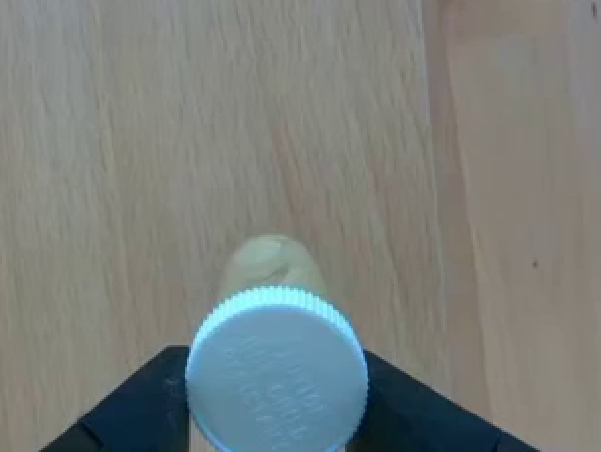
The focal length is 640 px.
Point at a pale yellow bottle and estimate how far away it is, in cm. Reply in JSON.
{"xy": [274, 368], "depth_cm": 8.8}
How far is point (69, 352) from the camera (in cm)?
17.0
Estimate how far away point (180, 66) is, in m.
0.154
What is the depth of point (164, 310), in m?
0.163
